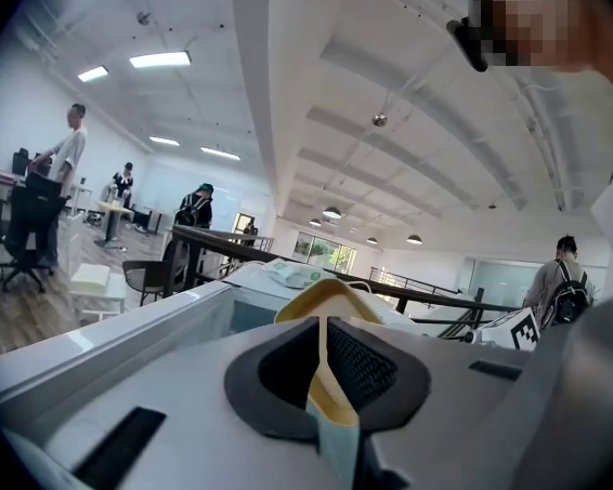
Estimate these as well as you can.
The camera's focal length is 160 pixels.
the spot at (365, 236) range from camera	7.03 m
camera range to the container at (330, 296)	0.24 m
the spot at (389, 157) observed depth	3.37 m
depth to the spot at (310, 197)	6.66 m
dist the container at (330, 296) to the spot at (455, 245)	6.63 m
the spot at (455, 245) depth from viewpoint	4.42 m
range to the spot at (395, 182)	4.37 m
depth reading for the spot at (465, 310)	3.31 m
